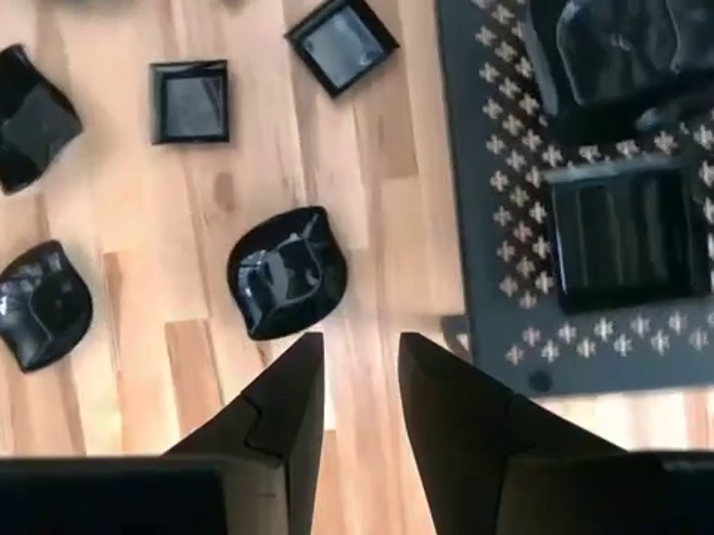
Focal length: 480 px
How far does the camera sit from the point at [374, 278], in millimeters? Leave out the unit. 381
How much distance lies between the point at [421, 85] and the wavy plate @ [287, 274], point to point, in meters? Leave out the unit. 0.175
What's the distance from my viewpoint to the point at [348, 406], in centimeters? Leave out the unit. 39.0
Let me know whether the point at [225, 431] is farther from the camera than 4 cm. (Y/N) Y
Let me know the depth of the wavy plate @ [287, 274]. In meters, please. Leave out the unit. 0.357
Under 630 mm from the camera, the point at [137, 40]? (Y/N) Y
